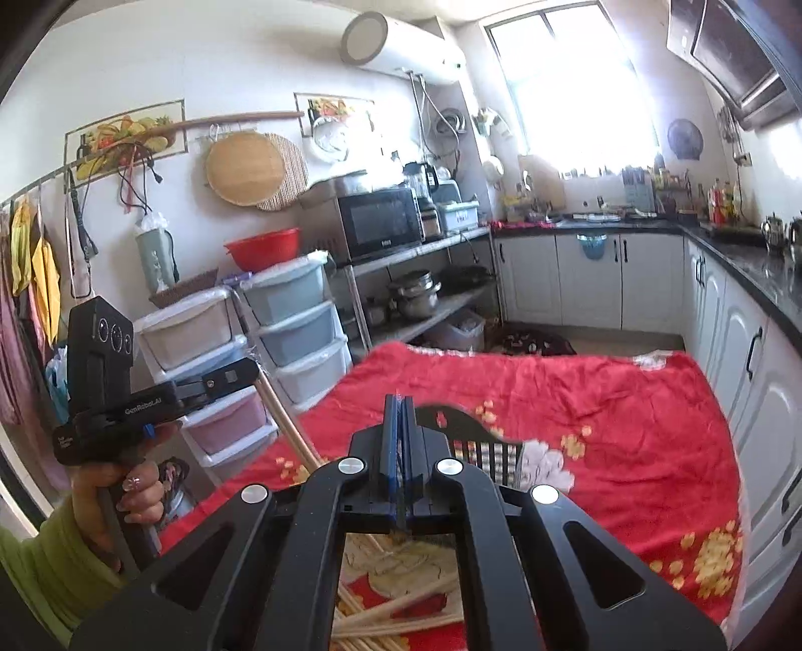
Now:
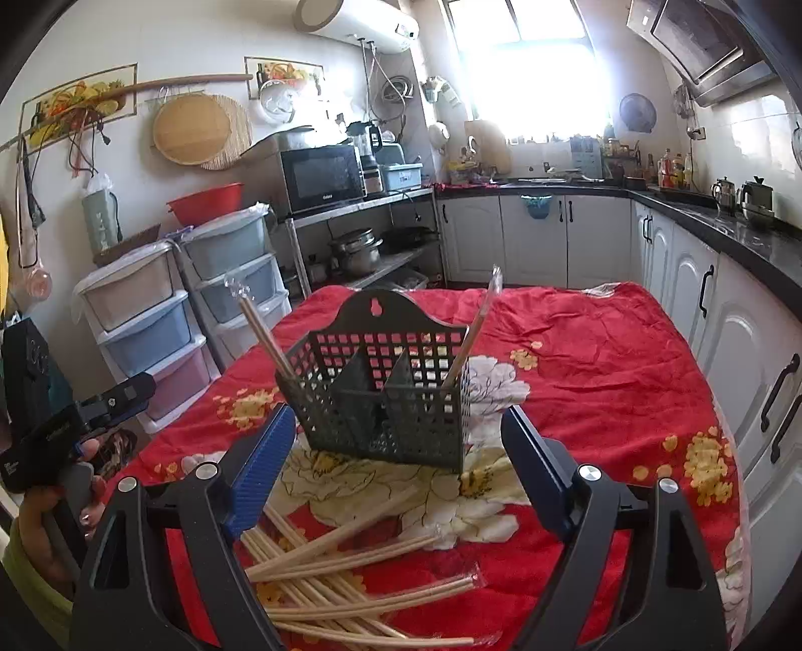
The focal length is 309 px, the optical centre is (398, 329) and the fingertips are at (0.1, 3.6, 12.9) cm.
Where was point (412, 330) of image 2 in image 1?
[473, 439]
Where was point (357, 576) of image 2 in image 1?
[404, 638]
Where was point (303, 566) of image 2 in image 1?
[359, 628]
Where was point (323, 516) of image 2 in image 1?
[379, 588]
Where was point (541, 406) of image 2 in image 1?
[581, 499]
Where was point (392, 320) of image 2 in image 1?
[456, 429]
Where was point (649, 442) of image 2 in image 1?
[669, 539]
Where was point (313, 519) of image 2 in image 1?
[370, 589]
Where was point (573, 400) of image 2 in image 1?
[611, 493]
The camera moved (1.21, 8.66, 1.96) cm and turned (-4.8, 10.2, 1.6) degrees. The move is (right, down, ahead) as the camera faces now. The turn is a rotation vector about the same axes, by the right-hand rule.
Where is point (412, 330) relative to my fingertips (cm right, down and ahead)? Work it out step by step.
Match in image 1: (473, 439)
Lens distortion: too large to triangulate
Depth by eye: about 29.2 cm
Right of the camera = (x - centre x) * depth / focal length = (412 - 398) * 29.2 / 309 = 1.3 cm
Down from the camera = (y - centre y) * depth / focal length = (330 - 329) * 29.2 / 309 = 0.1 cm
Offset = (right, down, depth) - fingertips = (1.3, 0.1, 29.2) - (0.1, 3.6, 12.9) = (1.2, -3.5, 16.3) cm
Between the fingers? no
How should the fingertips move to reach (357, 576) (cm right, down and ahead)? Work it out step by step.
Match in image 1: (404, 638)
Lens distortion: too large to triangulate
Depth by eye: about 18.6 cm
Right of the camera: about -3.2 cm
Down from the camera: about 19.7 cm
Offset = (right, down, depth) - fingertips = (-3.2, 19.7, 18.6) - (0.1, 3.6, 12.9) = (-3.3, 16.1, 5.7) cm
Between the fingers? no
